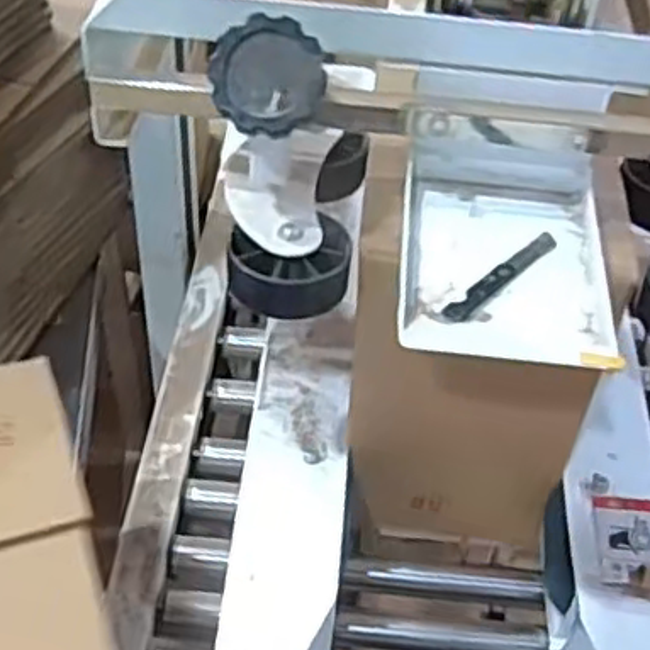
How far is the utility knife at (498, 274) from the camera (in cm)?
59.8
